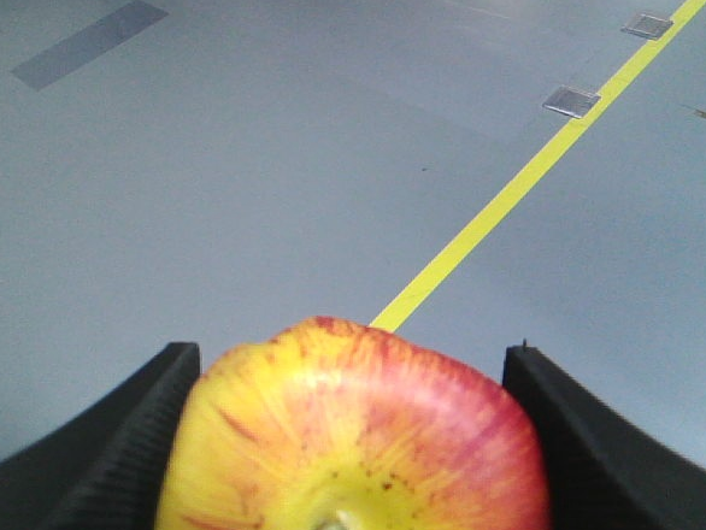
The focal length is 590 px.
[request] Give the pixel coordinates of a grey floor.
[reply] <213, 149>
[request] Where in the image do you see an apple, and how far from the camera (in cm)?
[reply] <351, 445>, 10 centimetres
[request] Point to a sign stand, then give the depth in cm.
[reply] can't see any sign stand
